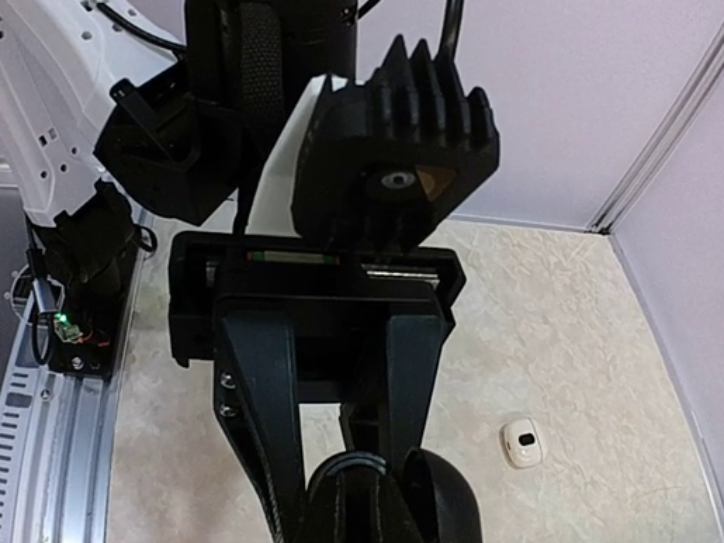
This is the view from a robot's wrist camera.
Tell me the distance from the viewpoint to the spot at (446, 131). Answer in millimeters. The distance from the camera to the spot at (446, 131) comes out to 85 millimetres.
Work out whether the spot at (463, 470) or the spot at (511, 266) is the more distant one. Of the spot at (463, 470) and the spot at (511, 266), the one sitting further away is the spot at (511, 266).
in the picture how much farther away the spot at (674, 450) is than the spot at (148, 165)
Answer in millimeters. The extra depth of the spot at (674, 450) over the spot at (148, 165) is 298 millimetres.
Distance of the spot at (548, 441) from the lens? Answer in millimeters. From where the picture was taken, the spot at (548, 441) is about 491 millimetres away.
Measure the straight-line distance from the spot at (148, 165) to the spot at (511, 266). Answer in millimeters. Measured in 3D, the distance from the spot at (148, 165) to the spot at (511, 266) is 535 millimetres.
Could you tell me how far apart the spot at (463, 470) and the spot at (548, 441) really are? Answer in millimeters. The actual distance between the spot at (463, 470) and the spot at (548, 441) is close to 115 millimetres.
